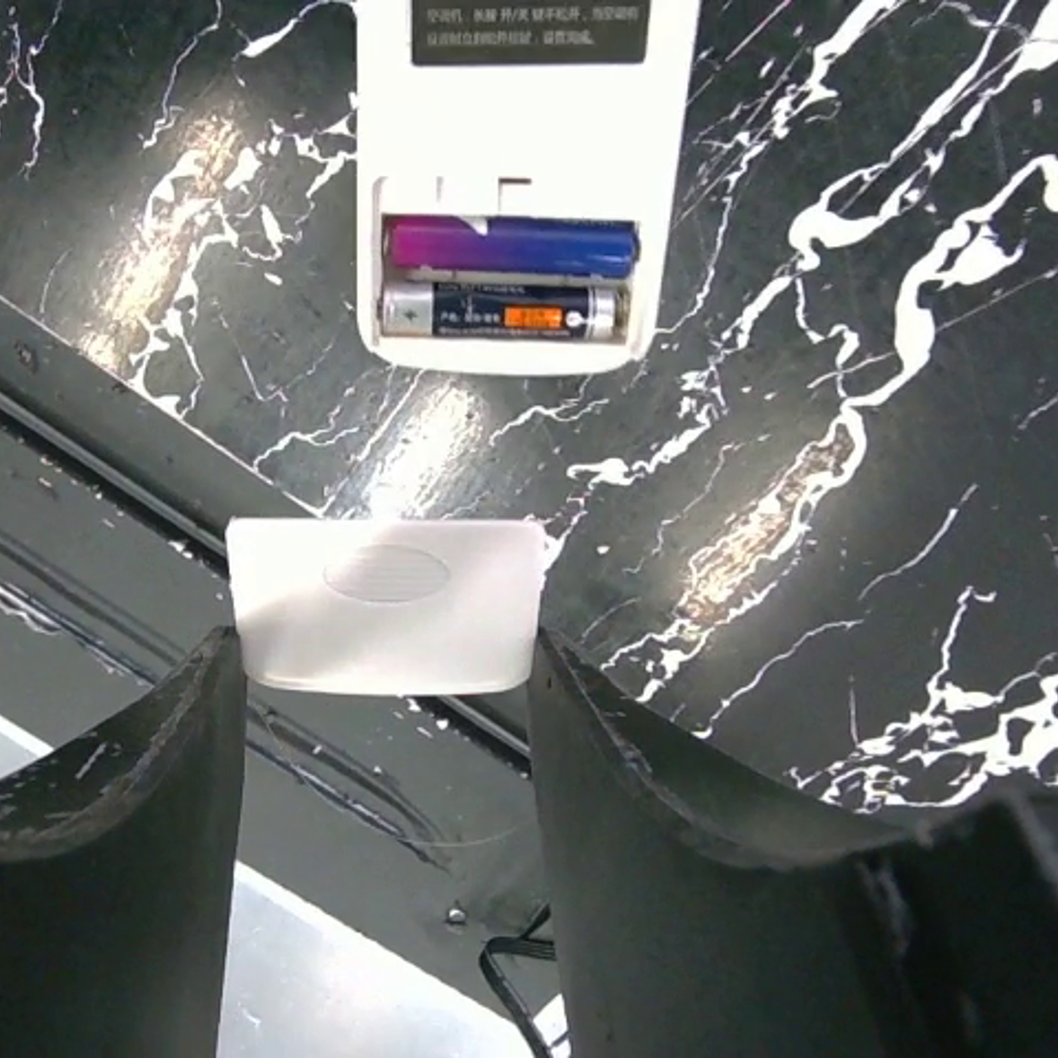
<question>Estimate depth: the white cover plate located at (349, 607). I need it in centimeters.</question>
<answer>14.0</answer>
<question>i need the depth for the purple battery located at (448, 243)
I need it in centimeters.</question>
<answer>14.7</answer>
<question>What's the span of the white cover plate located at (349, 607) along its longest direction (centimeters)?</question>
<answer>4.9</answer>
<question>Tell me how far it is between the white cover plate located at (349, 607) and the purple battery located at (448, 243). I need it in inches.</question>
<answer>2.5</answer>
